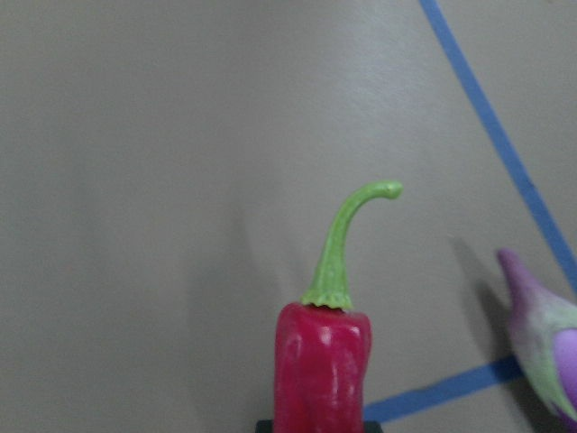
From the camera, how far is point (379, 403)? I need it in centimeters. About 19.7 cm.
From the camera, how far is point (245, 296)? I need it in centimeters. About 21.0 cm.
From the camera, how far is point (271, 122)? I need it in centimeters. About 23.6 cm.
From the camera, how far is point (555, 263)? I need it in centimeters. About 21.4 cm.
From the camera, how far is point (389, 14)? I need it in centimeters. About 25.3 cm.
